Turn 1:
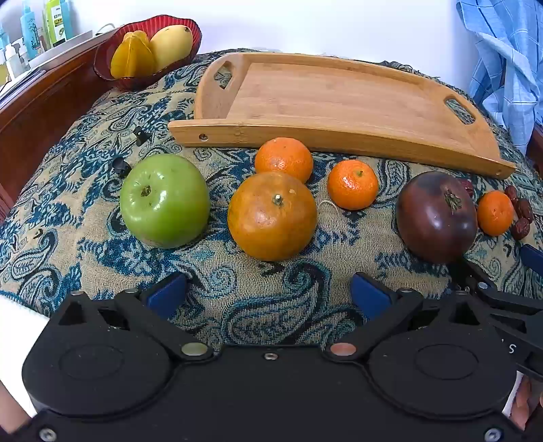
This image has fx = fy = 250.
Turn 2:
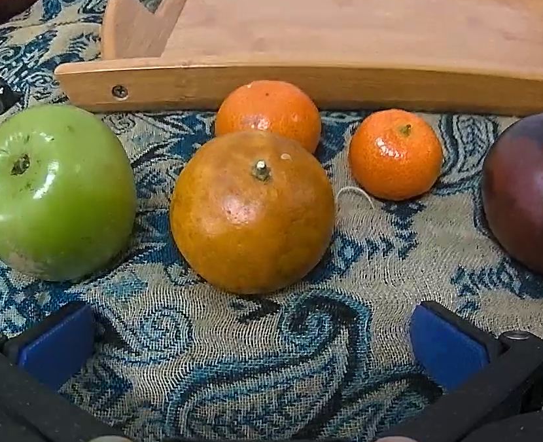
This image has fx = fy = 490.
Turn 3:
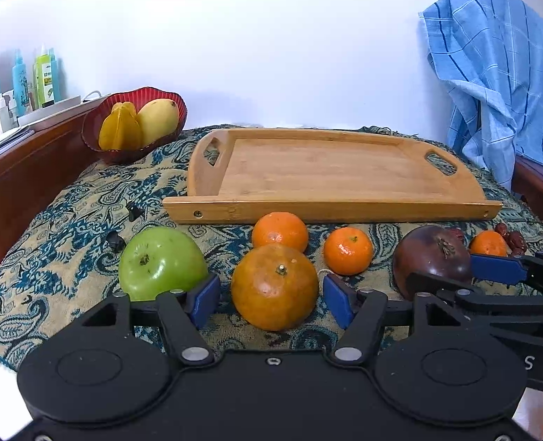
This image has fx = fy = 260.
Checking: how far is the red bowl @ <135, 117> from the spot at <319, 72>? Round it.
47 cm.
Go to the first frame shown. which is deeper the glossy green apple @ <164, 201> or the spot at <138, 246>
The spot at <138, 246>.
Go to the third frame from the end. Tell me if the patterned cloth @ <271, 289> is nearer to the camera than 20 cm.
Yes.
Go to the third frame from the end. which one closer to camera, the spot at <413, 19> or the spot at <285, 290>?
The spot at <285, 290>.
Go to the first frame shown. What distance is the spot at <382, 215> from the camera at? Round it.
17 cm.
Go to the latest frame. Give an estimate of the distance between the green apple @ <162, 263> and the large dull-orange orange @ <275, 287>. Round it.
6 cm.
